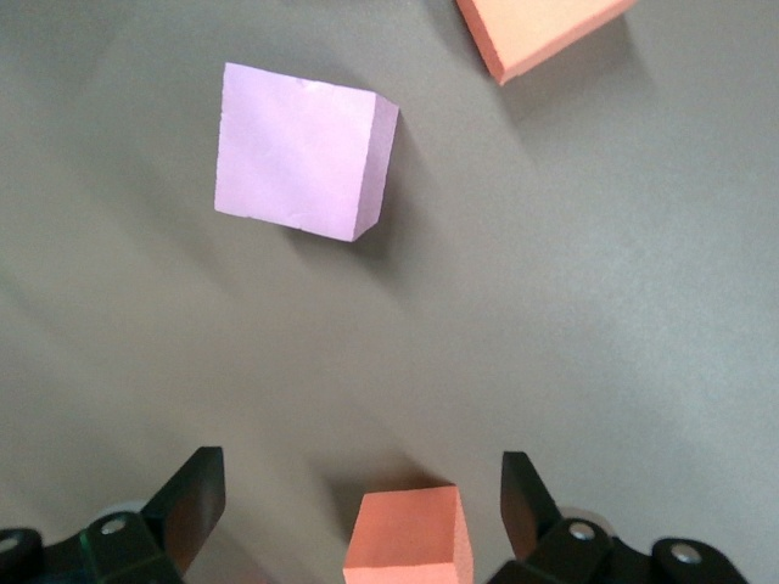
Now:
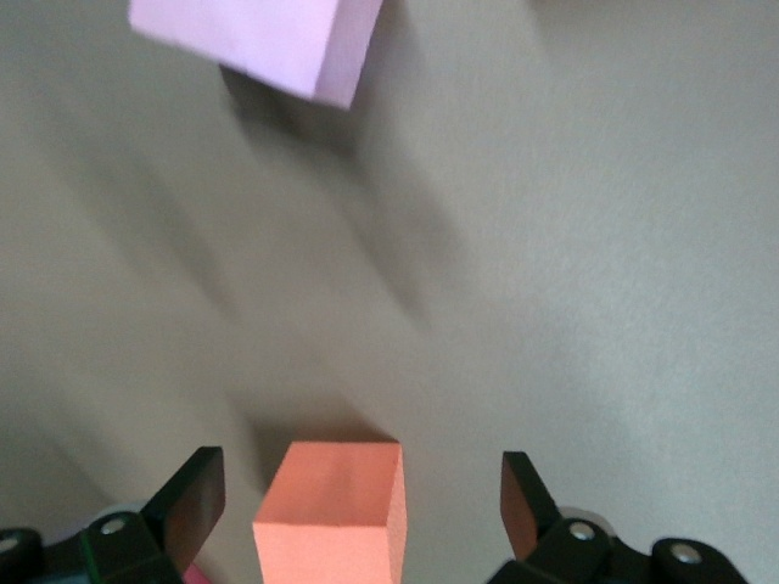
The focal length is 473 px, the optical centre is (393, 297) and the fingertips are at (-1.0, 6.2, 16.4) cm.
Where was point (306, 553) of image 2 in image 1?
out of view
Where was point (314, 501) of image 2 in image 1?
[390, 545]
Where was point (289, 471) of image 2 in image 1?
[365, 520]
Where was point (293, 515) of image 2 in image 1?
[374, 559]
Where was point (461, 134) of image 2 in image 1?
[471, 228]
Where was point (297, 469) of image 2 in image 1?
[372, 517]
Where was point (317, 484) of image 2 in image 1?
[390, 530]
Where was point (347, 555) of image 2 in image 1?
out of view
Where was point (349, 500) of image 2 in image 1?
[420, 541]
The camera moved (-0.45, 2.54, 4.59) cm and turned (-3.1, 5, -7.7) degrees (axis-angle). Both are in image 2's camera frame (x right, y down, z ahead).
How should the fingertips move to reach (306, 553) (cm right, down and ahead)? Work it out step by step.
In image 1: out of view, so can't triangulate
Estimated depth ≈ 20.9 cm
Right of the camera = (x - centre x) · depth / focal length = (306 - 393) · 20.9 / 473 = -3.8 cm
Down from the camera = (y - centre y) · depth / focal length = (553 - 297) · 20.9 / 473 = 11.3 cm
Offset = (right, down, depth) - fingertips = (-3.8, 11.3, 20.9) - (-1.0, 6.2, 16.4) = (-2.8, 5.1, 4.5) cm
Is that point where the fingertips would close? no
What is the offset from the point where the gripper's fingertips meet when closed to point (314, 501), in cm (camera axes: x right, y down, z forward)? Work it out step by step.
In image 1: (390, 545)
Lens distortion: small
Corrected for the turn = (390, 545) rotated by (3.1, -5, 7.7) degrees = (318, 510)
Shift in y = 510 - 501 = 9 px, too small to triangulate
Estimated depth ≈ 21.7 cm
Right of the camera = (x - centre x) · depth / focal length = (314 - 393) · 21.7 / 473 = -3.6 cm
Down from the camera = (y - centre y) · depth / focal length = (501 - 297) · 21.7 / 473 = 9.4 cm
Offset = (right, down, depth) - fingertips = (-3.6, 9.4, 21.7) - (-1.0, 6.2, 16.4) = (-2.6, 3.2, 5.3) cm
Is that point where the fingertips would close? no
